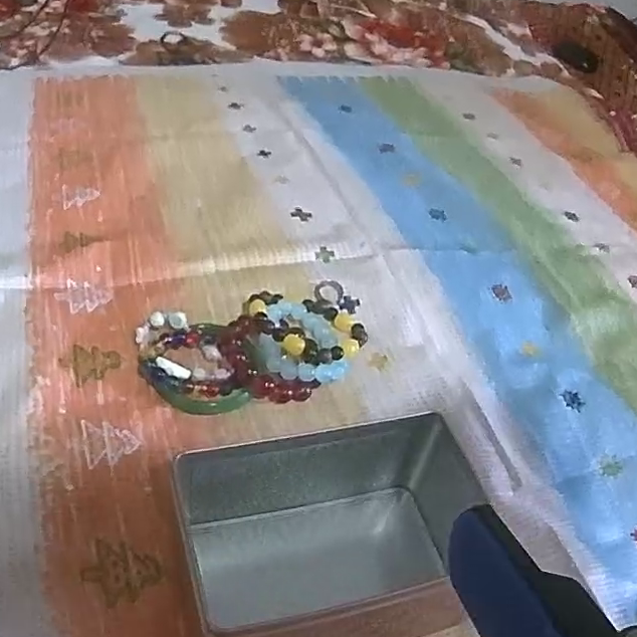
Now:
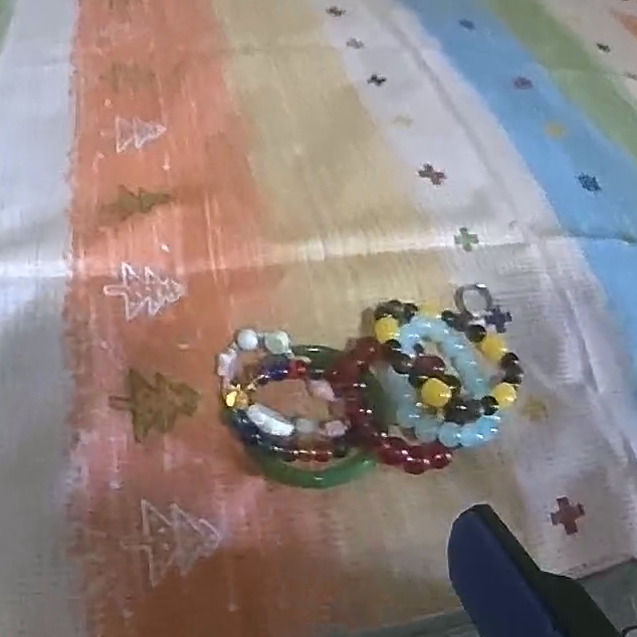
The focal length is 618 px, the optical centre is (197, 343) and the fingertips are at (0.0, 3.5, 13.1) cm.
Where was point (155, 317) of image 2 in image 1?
[91, 313]
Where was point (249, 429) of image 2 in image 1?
[157, 372]
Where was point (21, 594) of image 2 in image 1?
out of view
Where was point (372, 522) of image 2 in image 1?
[251, 436]
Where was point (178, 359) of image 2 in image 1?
[108, 337]
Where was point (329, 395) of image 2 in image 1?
[217, 356]
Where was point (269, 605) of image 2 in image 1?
[176, 487]
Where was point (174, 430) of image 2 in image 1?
[105, 378]
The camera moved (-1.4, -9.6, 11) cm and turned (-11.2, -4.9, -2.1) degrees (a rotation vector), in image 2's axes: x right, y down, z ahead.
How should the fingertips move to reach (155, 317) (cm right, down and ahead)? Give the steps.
Match in image 1: (91, 313)
Lens distortion: small
Corrected for the turn = (91, 313) rotated by (11.2, 4.9, 2.1) degrees = (146, 187)
Parallax in y = 187 - 317 = -130 px
Pixels from centre = 187 - 343 = -156 px
Depth = (focal length × move down - pixels from centre × move ahead) / parallax = (618 × (-9.6) - (-156) × 11) / (-130) = (-5932.8 - (-1716)) / (-130) = -4216.8 / (-130) = 32.4 cm
Right of the camera = (x - centre x) × depth / focal length = (155 - 197) × 32.4 / 618 = -2.2 cm
Down from the camera = (y - centre y) × depth / focal length = (317 - 343) × 32.4 / 618 = -1.4 cm
Offset = (right, down, depth) - fingertips = (-2.2, -1.4, 32.4) - (0.0, 3.5, 13.1) = (-2.2, -4.9, 19.3) cm
Would the fingertips close on that exact spot? no
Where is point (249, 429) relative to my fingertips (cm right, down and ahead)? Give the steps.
Match in image 1: (157, 372)
Lens distortion: small
Corrected for the turn = (157, 372) rotated by (11.2, 4.9, 2.1) degrees = (211, 250)
Parallax in y = 250 - 429 = -179 px
Pixels from centre = 250 - 343 = -93 px
Depth = (focal length × move down - pixels from centre × move ahead) / parallax = (618 × (-9.6) - (-93) × 11) / (-179) = (-5932.8 - (-1023)) / (-179) = -4909.8 / (-179) = 27.4 cm
Right of the camera = (x - centre x) × depth / focal length = (249 - 197) × 27.4 / 618 = 2.3 cm
Down from the camera = (y - centre y) × depth / focal length = (429 - 343) × 27.4 / 618 = 3.8 cm
Offset = (right, down, depth) - fingertips = (2.3, 3.8, 27.4) - (0.0, 3.5, 13.1) = (2.3, 0.3, 14.3) cm
Would the fingertips close on that exact spot? no
